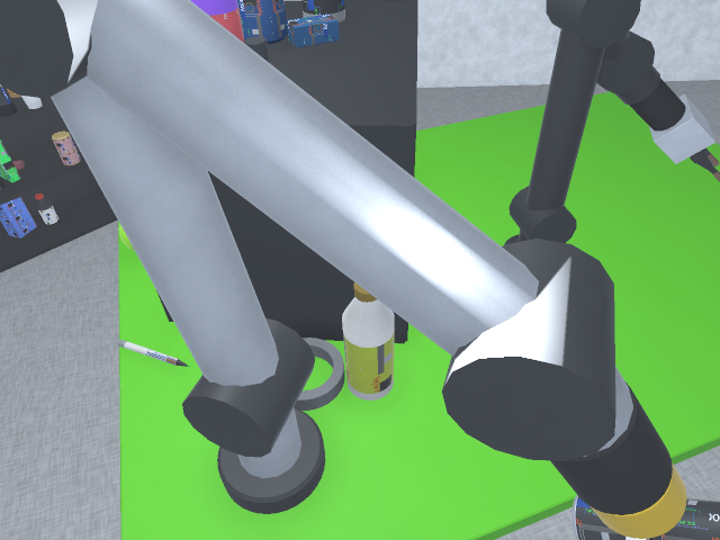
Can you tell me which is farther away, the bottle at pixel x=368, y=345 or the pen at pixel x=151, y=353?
the pen
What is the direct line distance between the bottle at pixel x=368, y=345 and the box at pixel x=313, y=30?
approx. 43.6 centimetres
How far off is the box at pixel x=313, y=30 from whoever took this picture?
approx. 71.0 centimetres
